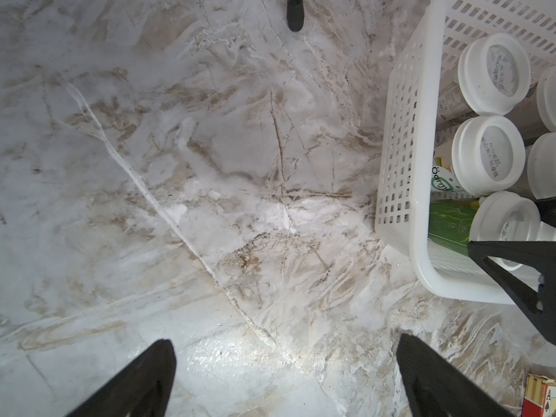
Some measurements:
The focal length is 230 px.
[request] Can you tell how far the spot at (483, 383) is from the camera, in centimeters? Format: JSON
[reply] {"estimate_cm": 29.9}
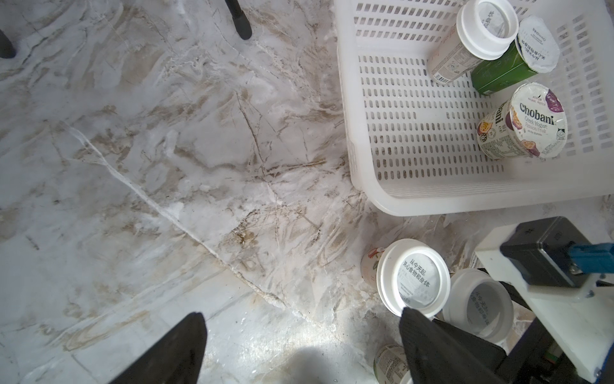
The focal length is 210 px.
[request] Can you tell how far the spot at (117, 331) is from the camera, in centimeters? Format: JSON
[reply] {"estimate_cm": 21.5}
